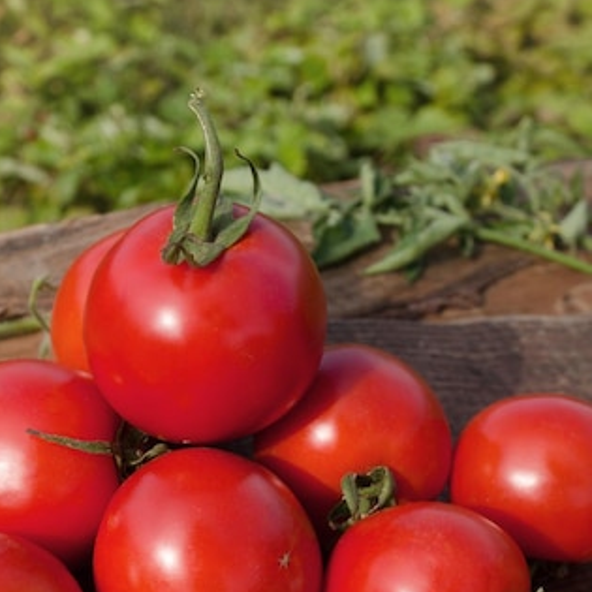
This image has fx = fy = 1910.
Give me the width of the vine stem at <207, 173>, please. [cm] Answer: 0.6 centimetres
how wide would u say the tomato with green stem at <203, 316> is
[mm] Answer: 71 millimetres
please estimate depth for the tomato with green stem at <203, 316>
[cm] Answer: 56.1 centimetres
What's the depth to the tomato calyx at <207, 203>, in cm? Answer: 55.3 centimetres
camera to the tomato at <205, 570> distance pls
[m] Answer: 0.559 metres
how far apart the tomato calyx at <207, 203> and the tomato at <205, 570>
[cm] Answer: 10.7 centimetres
